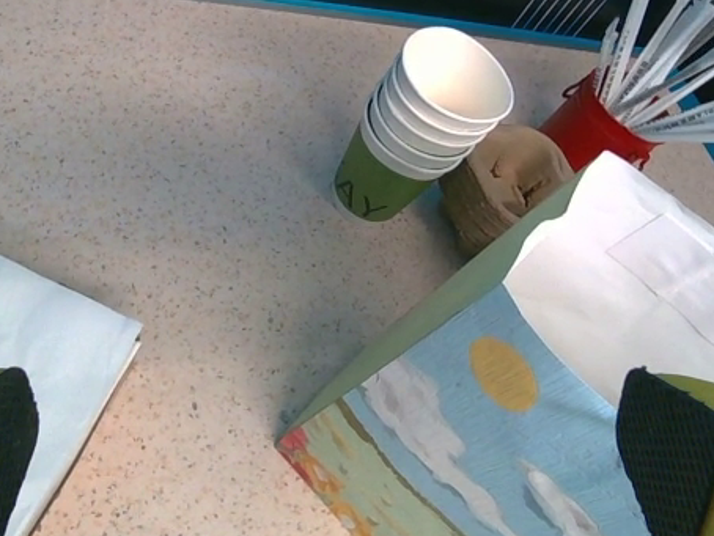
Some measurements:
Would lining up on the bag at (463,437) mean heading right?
yep
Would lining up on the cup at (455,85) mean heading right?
yep
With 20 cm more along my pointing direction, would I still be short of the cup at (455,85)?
yep
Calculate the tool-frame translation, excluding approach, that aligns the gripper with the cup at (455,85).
right: 9.6 cm, down: 7.6 cm
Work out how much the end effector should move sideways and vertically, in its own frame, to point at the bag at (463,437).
right: 5.8 cm, down: 14.1 cm
